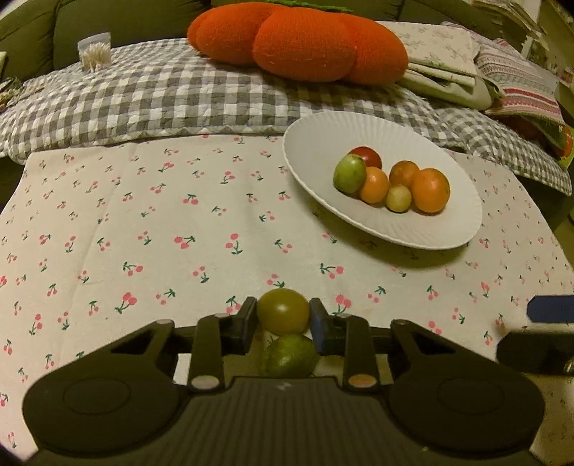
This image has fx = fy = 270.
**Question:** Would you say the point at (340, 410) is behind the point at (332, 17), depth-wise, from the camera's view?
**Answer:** no

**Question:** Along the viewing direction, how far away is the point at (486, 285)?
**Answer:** 20.1 centimeters

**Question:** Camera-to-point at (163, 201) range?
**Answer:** 22.4 centimeters

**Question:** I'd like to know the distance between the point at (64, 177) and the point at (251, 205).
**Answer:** 24.2 centimeters

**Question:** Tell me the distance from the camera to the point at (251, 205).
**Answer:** 22.6 centimeters

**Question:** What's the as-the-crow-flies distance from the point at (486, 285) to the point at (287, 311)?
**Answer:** 20.2 centimeters

